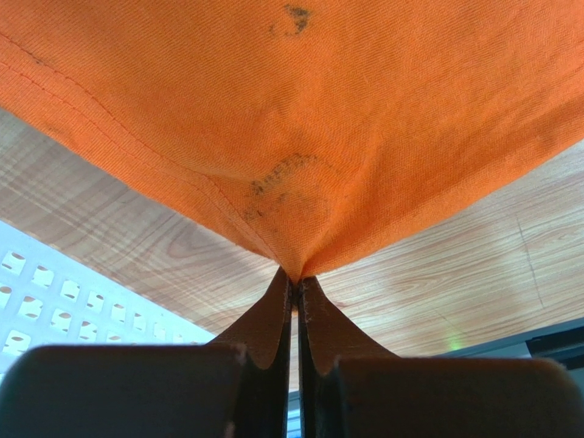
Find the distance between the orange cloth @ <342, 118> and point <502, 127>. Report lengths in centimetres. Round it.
The vector from the orange cloth @ <342, 118> to point <502, 127> has a length of 5 centimeters.
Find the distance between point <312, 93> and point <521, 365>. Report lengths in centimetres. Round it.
The vector from point <312, 93> to point <521, 365> has a length of 9 centimeters.
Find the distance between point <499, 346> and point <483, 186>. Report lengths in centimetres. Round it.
The vector from point <499, 346> to point <483, 186> has a length of 15 centimeters.
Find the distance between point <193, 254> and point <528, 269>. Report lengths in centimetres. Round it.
The vector from point <193, 254> to point <528, 269> has a length of 15 centimeters.
